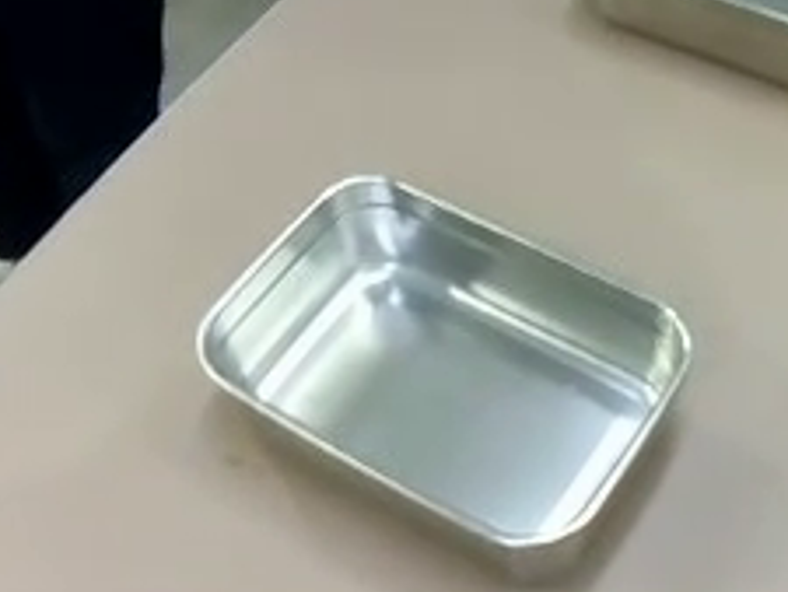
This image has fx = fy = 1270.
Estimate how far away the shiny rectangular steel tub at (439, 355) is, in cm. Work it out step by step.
Physical size ≈ 17.9 cm
Opposite edges: (275, 247), (627, 464)
Size in the image = √((627 - 275)² + (464 - 247)²) = 414 px
Depth = focal length × physical size / size in the image = 1270 × 17.9 / 414 = 54.9 cm
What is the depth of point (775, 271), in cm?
59.4
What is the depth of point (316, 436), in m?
0.49
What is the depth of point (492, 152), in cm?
64.4
